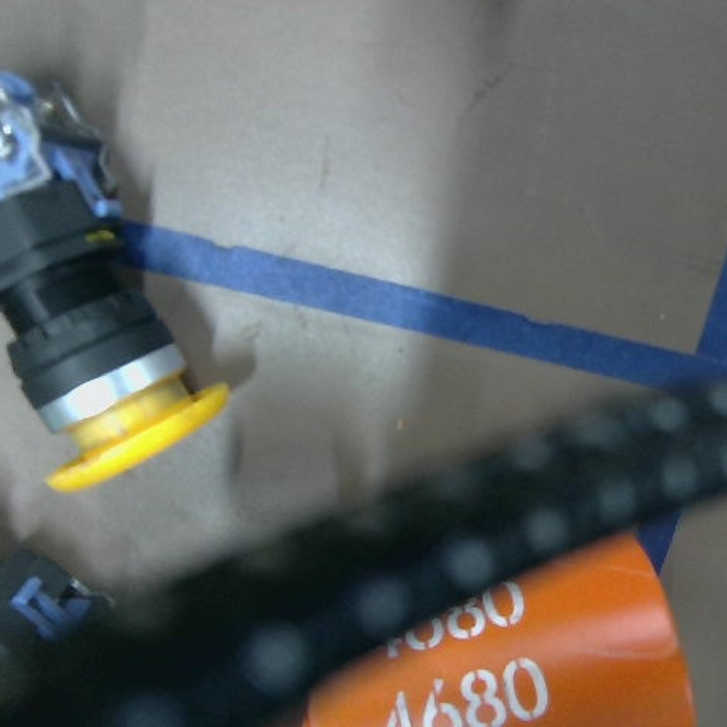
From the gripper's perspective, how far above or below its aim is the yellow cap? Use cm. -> 5.0 centimeters up
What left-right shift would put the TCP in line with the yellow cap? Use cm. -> 7.2 centimeters left
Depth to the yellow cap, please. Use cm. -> 13.5 centimeters
